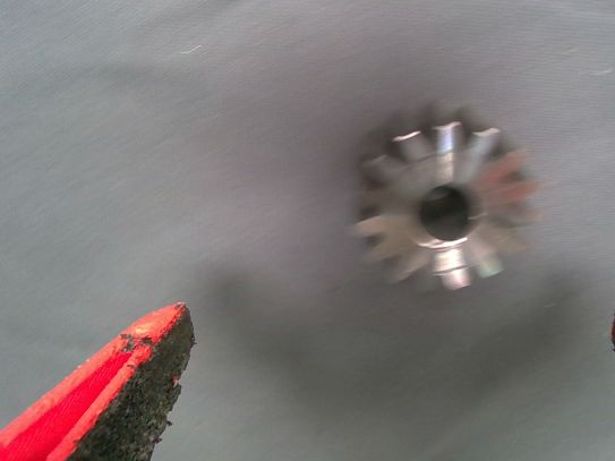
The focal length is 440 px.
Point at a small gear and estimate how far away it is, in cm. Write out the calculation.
Location: (477, 206)
Edges: (438, 276), (456, 109)
Span in pixels = √((456 - 438)² + (276 - 109)²) = 168 px
Physical span ≈ 4.4 cm
Depth = focal length × physical span / span in pixels = 440 × 4.4 / 168 = 11.5 cm
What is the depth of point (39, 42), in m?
0.098
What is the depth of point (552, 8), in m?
0.102
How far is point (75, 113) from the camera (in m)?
0.105
